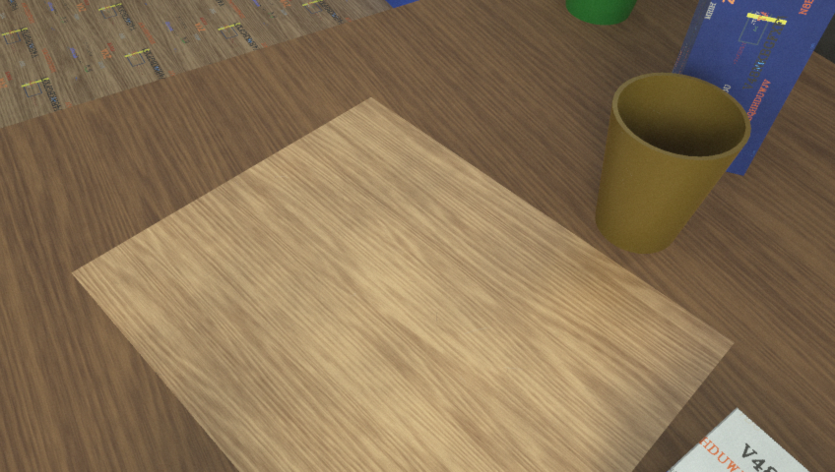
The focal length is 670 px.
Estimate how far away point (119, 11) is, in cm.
200.4
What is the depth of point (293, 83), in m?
0.566
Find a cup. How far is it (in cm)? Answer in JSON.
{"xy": [656, 177], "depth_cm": 39.3}
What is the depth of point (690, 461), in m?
0.321
